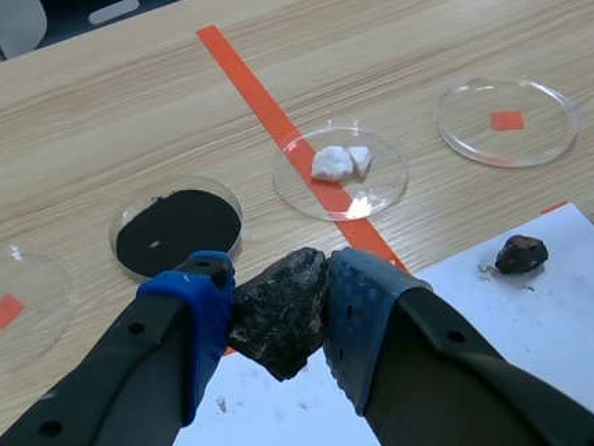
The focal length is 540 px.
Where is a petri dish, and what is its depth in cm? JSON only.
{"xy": [505, 123], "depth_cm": 38.7}
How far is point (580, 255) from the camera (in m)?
0.317
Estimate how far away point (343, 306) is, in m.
0.134
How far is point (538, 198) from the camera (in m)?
0.345
